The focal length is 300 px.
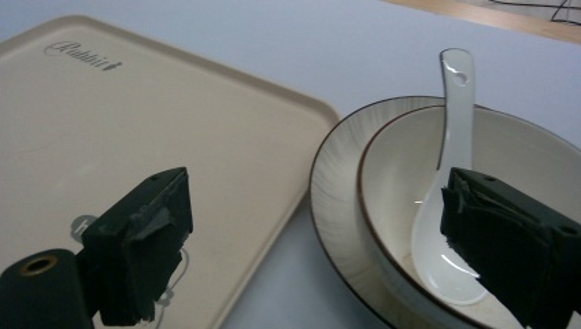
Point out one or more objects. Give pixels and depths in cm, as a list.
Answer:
- bowl [403, 165]: 16.6 cm
- tray [137, 117]: 26.4 cm
- plate [336, 178]: 20.7 cm
- spoon [452, 117]: 15.9 cm

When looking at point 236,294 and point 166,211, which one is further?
point 236,294

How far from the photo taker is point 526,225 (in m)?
0.066

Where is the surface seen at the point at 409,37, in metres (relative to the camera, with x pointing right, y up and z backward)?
(0.138, 0.147, -0.344)

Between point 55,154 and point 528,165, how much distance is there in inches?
12.81

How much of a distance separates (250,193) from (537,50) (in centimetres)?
35.2

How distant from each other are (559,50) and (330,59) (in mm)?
251

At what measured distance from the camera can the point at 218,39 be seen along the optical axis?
348 millimetres

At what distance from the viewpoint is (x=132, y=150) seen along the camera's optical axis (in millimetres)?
241

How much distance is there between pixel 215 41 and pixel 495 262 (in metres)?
0.345

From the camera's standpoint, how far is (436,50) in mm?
328

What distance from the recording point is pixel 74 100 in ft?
0.914

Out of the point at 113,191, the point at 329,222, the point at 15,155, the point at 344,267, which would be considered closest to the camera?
the point at 344,267

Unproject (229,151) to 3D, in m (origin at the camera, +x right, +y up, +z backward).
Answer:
(-0.048, 0.010, -0.239)

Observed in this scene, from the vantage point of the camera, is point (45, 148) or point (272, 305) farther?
point (45, 148)

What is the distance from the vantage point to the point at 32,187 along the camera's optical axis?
22.0 centimetres

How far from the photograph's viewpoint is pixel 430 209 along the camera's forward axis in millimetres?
166

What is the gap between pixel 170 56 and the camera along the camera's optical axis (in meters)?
0.316
